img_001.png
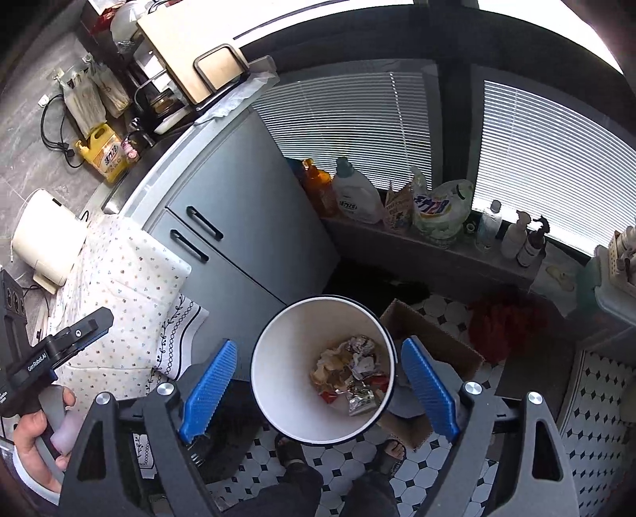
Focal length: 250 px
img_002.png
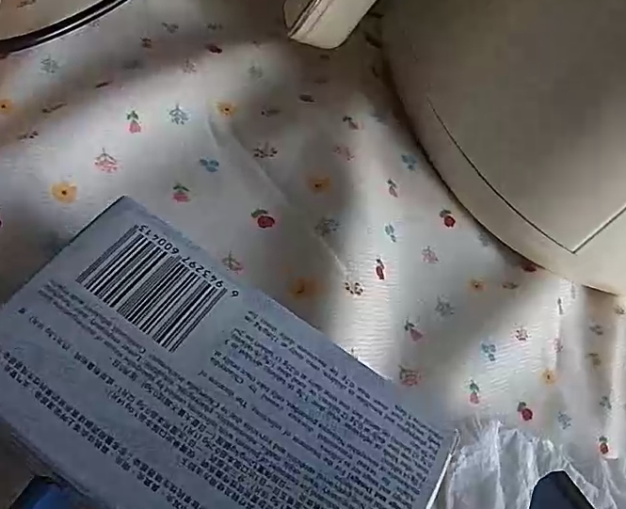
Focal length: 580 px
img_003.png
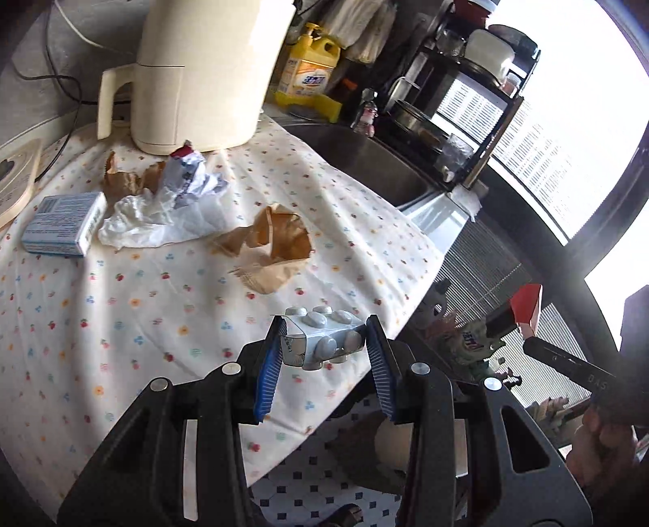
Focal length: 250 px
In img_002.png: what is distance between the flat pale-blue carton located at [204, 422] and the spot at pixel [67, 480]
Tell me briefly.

roughly 3.1 centimeters

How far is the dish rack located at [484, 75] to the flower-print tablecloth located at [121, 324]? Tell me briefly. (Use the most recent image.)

Close to 84.1 centimeters.

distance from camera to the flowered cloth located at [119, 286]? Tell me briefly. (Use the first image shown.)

Around 34.4 centimeters.

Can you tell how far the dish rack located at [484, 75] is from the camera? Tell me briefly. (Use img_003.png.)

It's about 42.0 centimeters away.

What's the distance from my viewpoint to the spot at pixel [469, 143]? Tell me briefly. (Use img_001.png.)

About 44.8 centimeters.

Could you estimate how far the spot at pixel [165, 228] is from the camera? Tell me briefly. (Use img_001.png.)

Estimated at 42.8 centimeters.

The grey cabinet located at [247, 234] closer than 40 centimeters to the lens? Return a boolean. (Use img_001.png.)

false

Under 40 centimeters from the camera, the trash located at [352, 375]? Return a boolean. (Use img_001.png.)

false

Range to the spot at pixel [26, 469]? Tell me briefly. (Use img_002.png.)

That's 11.5 centimeters.

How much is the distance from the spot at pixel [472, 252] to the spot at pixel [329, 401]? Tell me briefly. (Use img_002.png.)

Close to 13.2 centimeters.

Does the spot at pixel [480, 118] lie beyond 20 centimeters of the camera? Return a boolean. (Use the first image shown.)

true

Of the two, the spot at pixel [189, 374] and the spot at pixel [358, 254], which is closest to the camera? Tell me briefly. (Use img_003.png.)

Closer: the spot at pixel [189, 374]

